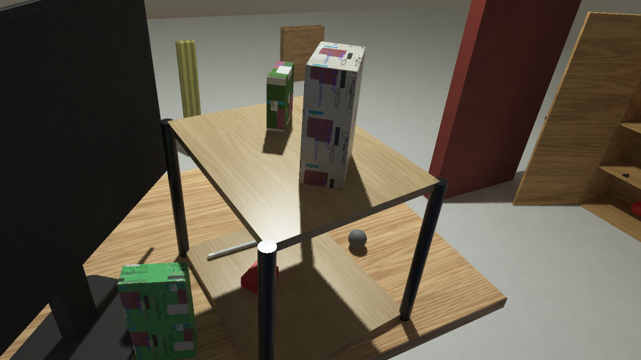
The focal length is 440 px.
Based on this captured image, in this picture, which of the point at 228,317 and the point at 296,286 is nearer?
the point at 228,317

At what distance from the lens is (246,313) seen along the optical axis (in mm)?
754

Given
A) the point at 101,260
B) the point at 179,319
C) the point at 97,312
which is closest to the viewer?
the point at 179,319

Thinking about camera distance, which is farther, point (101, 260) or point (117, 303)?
point (101, 260)

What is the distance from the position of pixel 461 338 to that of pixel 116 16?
4.595ft

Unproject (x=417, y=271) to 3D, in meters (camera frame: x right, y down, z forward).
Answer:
(0.159, 0.150, 0.712)

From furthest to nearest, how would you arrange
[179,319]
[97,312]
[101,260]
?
[101,260] → [97,312] → [179,319]

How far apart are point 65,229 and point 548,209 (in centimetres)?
217.8

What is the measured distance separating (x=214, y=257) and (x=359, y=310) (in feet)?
0.986

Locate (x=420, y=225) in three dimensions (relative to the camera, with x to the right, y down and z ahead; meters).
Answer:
(0.233, 0.106, 1.016)

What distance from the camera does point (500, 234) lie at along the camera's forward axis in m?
1.988

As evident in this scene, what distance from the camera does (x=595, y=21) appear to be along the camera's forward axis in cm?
169.9

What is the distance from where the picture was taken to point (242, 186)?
58.0cm

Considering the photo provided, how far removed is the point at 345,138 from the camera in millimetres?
545

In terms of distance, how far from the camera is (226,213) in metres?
1.000

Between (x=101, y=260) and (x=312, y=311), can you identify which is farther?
(x=101, y=260)

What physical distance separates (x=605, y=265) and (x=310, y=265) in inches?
63.36

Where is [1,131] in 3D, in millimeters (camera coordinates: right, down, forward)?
(-346, -53, 473)

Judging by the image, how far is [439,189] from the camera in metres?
0.622

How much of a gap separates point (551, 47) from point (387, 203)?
177.7cm

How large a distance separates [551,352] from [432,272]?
900 mm

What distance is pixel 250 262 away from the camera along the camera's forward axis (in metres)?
0.856

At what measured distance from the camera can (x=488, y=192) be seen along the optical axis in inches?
89.55
